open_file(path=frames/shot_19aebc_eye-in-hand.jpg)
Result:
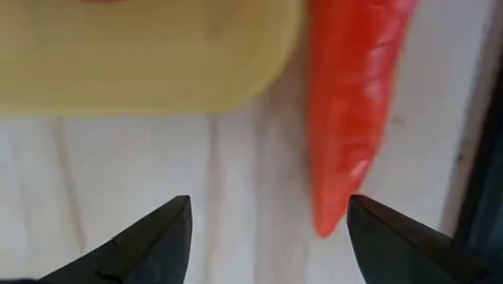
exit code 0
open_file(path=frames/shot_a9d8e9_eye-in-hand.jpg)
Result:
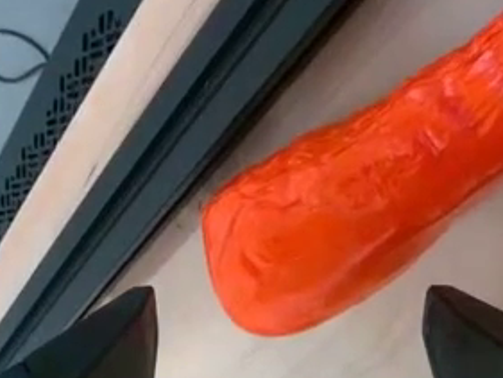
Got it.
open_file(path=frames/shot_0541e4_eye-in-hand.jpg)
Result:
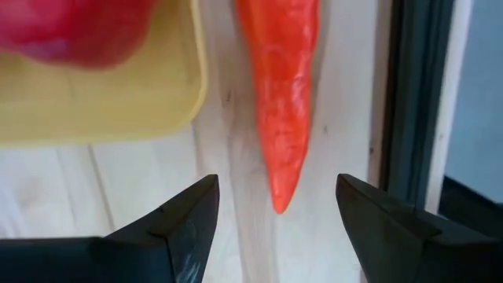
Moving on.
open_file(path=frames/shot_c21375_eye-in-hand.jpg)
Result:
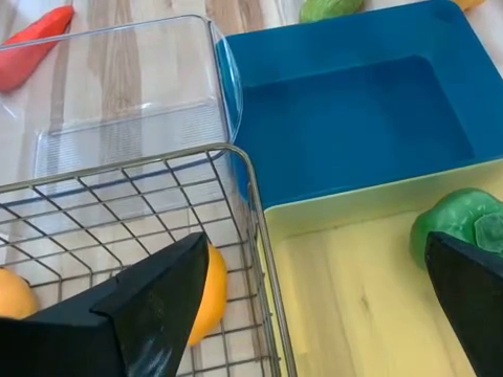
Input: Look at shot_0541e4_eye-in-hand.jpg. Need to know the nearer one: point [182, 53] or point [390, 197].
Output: The closer one is point [390, 197].
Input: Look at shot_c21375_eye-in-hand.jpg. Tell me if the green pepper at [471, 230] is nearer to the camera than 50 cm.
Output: Yes.
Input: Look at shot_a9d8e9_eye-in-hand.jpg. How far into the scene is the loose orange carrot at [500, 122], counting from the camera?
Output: Roughly 10.1 cm from the viewpoint.
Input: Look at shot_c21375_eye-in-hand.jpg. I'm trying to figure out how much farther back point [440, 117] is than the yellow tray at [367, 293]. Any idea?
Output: The gap is 6.3 cm.
